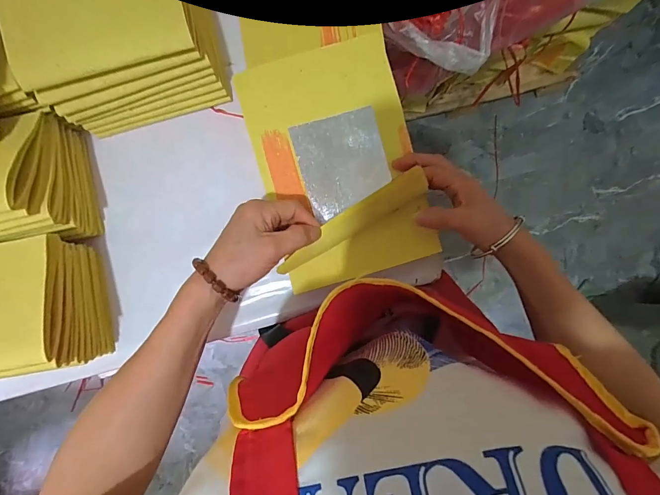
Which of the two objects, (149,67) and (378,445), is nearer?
(378,445)

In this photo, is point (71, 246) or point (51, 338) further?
point (71, 246)

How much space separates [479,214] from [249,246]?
8.31 inches

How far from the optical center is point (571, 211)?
4.326ft

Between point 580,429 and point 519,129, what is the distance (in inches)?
55.61

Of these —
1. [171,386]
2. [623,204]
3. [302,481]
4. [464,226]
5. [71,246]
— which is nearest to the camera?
[302,481]

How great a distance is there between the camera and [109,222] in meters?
0.411

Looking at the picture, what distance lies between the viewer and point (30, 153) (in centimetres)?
33.1

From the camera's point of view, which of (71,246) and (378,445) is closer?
(378,445)

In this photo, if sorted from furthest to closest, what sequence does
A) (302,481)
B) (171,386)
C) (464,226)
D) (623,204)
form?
(623,204) > (464,226) > (171,386) > (302,481)

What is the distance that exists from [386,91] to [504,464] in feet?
1.104

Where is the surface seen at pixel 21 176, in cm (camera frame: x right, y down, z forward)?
(-26.7, -6.2, 31.4)

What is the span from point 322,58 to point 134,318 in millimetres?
347

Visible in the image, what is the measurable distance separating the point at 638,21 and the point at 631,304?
1023mm

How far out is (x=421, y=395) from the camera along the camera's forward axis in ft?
0.517

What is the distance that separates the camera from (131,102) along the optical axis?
38.0cm

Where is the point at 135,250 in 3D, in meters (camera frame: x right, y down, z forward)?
(-0.220, 0.003, 0.410)

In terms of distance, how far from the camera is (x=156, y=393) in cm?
27.9

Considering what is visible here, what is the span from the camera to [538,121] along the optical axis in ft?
4.336

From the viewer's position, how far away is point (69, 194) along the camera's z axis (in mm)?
368

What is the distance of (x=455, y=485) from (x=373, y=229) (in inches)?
10.01

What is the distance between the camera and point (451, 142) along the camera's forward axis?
1.347m

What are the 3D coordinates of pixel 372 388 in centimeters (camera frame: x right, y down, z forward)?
(2.0, 6.5, 16.7)
